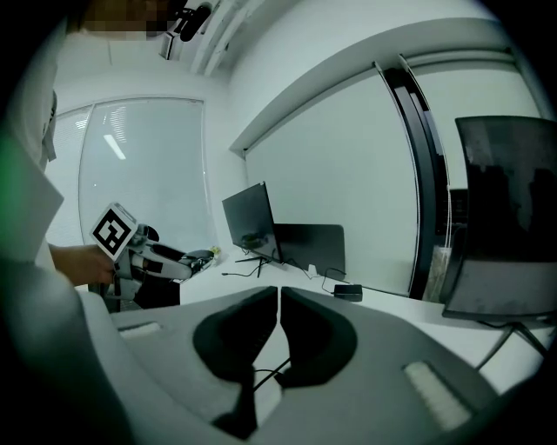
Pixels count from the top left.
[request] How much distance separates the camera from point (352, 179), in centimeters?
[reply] 57.2 cm.
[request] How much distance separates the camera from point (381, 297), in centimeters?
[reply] 35.1 cm.
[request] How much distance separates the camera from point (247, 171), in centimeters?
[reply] 130.1 cm.
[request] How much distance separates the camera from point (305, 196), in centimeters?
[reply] 80.5 cm.
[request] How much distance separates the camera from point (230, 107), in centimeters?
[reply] 113.5 cm.
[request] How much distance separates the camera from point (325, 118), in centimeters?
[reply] 58.8 cm.
